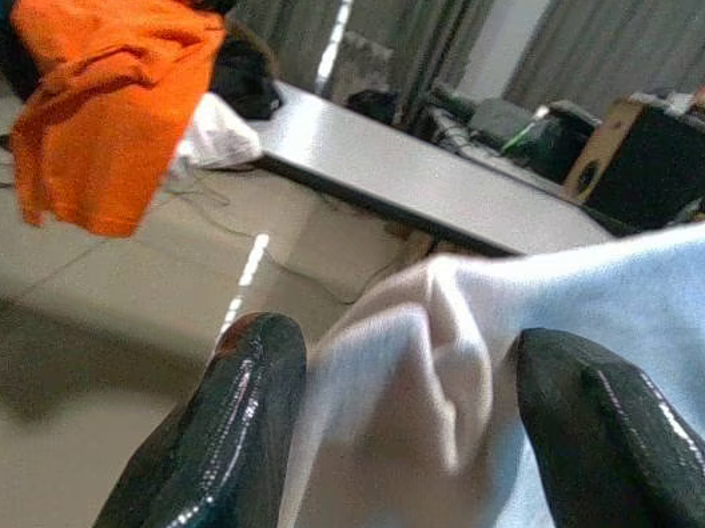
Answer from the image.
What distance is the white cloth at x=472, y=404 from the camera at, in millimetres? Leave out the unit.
94
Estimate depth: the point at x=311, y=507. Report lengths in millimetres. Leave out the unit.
102
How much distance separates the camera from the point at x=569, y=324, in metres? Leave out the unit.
0.105
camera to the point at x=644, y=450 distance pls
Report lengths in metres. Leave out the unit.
0.062
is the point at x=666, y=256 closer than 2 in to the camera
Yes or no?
no
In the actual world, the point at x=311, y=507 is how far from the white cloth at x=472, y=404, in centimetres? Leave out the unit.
3.7
